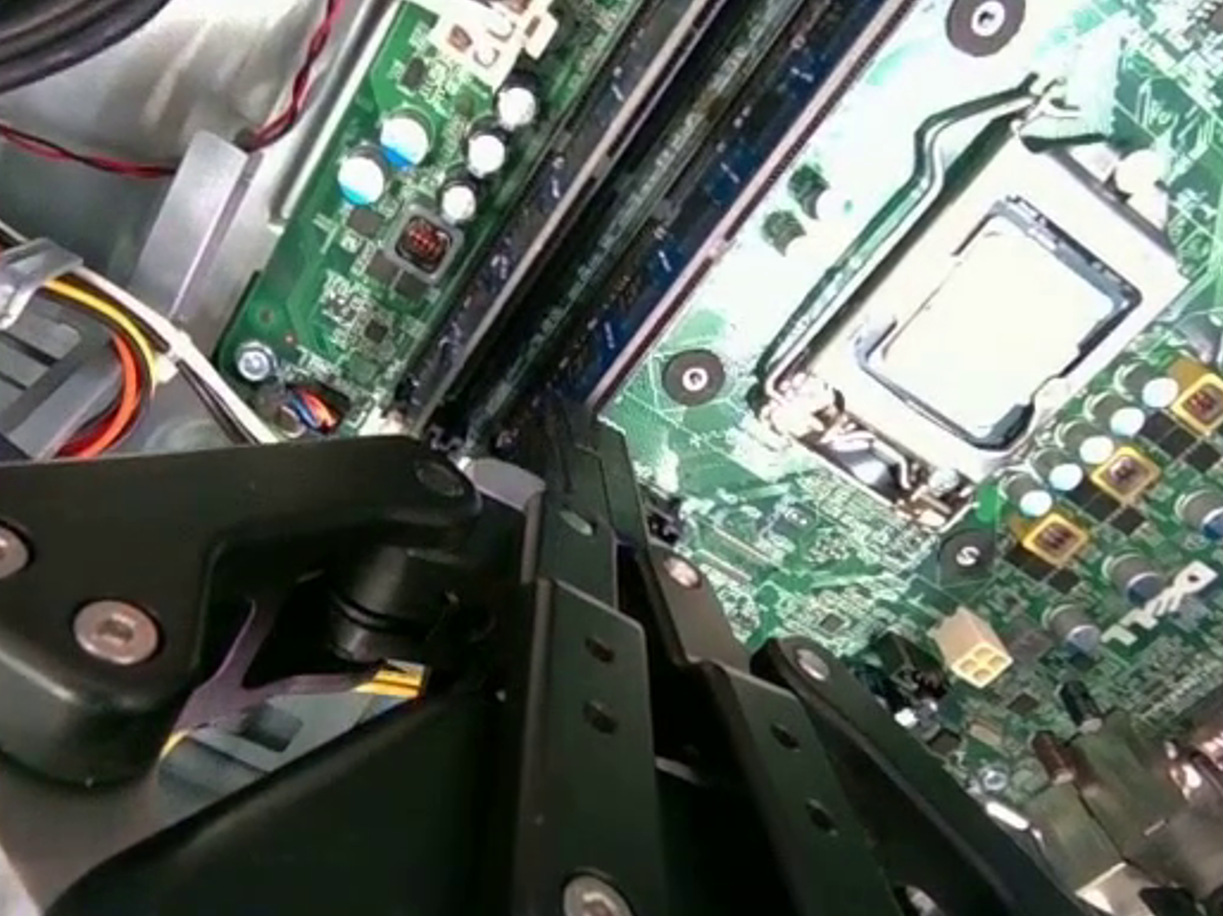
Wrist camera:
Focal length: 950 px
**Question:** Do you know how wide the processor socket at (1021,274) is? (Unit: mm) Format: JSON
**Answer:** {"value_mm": 67}

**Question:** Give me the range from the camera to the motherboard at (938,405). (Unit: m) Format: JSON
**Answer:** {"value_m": 0.179}

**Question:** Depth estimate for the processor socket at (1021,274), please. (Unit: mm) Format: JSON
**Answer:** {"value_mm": 166}

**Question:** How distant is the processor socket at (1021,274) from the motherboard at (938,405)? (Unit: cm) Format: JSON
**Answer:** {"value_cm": 2.7}

